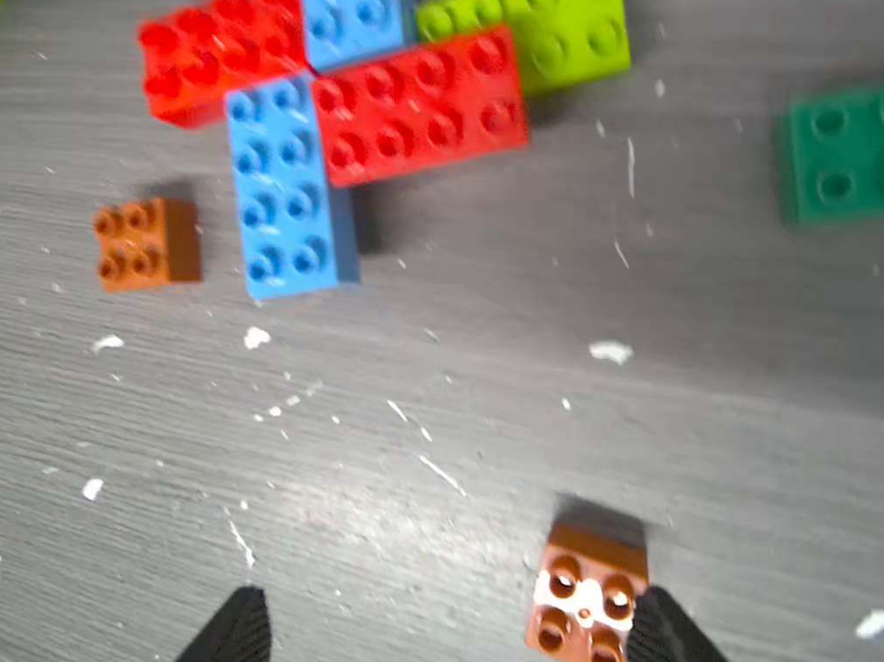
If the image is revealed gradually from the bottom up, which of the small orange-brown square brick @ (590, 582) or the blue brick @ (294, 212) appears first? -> the small orange-brown square brick
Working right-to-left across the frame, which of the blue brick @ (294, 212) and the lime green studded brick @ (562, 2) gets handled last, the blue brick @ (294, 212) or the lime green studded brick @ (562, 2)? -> the blue brick
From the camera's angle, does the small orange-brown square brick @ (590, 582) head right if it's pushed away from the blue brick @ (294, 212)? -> yes
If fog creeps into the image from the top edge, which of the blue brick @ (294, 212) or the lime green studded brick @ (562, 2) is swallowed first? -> the lime green studded brick
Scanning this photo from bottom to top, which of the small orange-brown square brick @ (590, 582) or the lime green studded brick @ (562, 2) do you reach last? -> the lime green studded brick
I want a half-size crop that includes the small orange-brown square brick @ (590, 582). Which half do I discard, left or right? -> left
